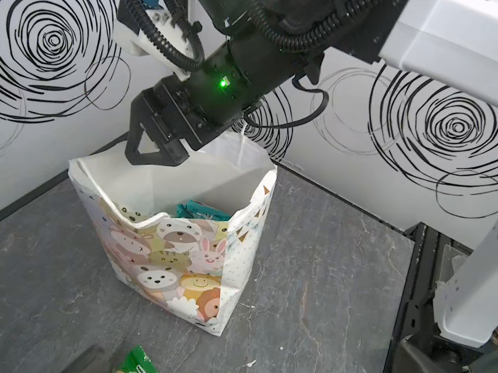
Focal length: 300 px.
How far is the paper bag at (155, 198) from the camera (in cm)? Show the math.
Actual span: about 23.2 cm
Edge pixels: (76, 159), (255, 248)
Span in pixels = sqrt((255 - 76)^2 + (248 - 159)^2) = 200 px
Distance = focal length * actual span / span in pixels = 300 * 23.2 / 200 = 34.8 cm
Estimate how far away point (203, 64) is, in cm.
27.1
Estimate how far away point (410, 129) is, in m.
0.623
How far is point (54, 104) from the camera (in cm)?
61.3
